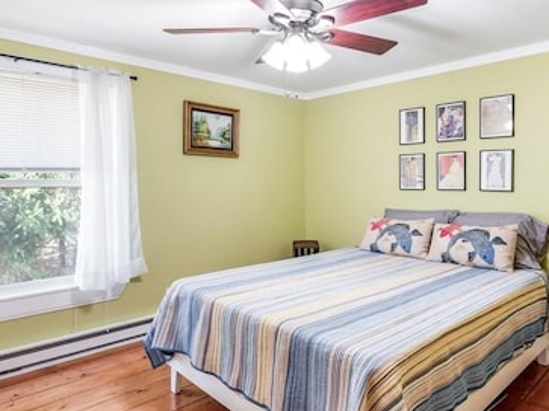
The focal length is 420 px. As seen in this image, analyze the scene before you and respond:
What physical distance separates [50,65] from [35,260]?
1.40m

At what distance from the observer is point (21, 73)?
2.97m

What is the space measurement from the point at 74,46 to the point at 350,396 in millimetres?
3070

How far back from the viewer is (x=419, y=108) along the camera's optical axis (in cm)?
369

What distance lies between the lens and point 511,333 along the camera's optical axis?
2249 millimetres

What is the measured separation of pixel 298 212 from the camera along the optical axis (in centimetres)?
475

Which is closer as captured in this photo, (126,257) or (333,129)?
(126,257)

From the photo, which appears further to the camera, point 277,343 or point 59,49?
point 59,49

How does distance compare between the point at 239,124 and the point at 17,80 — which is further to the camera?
the point at 239,124

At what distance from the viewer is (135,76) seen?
347 centimetres

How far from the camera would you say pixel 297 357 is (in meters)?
1.72

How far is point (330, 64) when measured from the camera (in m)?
3.58

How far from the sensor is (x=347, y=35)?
7.34 feet

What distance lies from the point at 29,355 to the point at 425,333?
105 inches

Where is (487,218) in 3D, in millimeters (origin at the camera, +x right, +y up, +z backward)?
(1690, -102, -3162)

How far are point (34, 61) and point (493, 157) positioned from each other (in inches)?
137

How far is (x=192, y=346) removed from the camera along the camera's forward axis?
232cm

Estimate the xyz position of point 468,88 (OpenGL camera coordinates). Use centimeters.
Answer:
(162, 98, -337)

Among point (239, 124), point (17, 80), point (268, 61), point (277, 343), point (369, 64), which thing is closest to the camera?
point (277, 343)

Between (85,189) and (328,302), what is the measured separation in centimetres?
207

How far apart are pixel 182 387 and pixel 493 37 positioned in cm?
319

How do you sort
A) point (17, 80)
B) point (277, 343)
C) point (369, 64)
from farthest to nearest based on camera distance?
point (369, 64)
point (17, 80)
point (277, 343)

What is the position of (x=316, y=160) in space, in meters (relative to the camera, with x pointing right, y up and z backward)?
(0.49, 0.50, -4.67)
